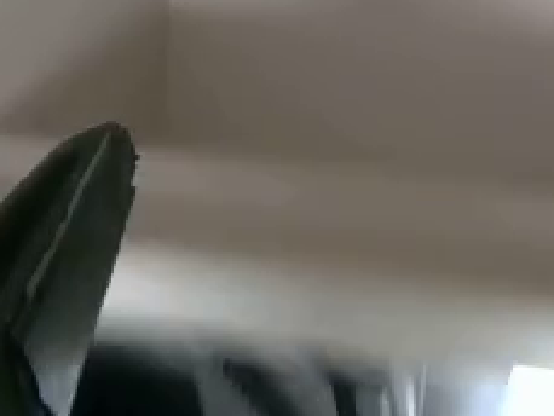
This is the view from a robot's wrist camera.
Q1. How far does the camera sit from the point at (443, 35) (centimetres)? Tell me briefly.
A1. Roughly 34.2 centimetres from the viewpoint.

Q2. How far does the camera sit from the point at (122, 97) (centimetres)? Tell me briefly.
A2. Roughly 33.7 centimetres from the viewpoint.

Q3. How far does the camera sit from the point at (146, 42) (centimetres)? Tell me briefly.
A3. Roughly 35.0 centimetres from the viewpoint.

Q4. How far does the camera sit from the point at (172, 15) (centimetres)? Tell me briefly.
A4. Roughly 36.9 centimetres from the viewpoint.

